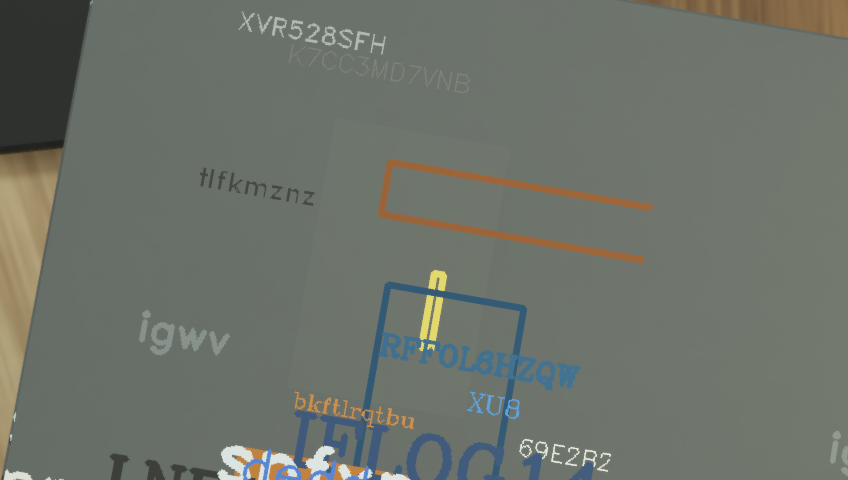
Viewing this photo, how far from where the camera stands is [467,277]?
0.888ft

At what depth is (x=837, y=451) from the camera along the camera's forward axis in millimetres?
269

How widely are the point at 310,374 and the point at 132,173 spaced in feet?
0.20

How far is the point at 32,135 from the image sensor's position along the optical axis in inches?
14.13

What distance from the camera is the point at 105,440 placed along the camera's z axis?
0.27 metres

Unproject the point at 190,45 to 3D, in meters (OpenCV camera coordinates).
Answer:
(-0.052, -0.043, 0.273)

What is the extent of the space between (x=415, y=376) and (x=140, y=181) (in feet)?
0.24

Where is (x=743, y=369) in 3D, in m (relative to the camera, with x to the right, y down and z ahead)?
(0.070, 0.028, 0.270)

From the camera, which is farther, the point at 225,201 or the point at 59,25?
the point at 59,25

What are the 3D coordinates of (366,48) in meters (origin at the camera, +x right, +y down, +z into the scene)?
(-0.013, -0.042, 0.273)

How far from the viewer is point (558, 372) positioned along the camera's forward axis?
27.0 centimetres

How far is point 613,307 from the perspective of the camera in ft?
0.89

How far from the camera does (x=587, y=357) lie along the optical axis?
27.0cm

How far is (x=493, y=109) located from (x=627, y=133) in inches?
1.19

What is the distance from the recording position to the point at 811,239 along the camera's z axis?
27.1 centimetres

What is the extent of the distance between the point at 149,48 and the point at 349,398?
0.293 feet

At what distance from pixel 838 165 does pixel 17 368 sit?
0.24 meters

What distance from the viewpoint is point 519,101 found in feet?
0.89

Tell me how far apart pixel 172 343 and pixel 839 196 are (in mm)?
151
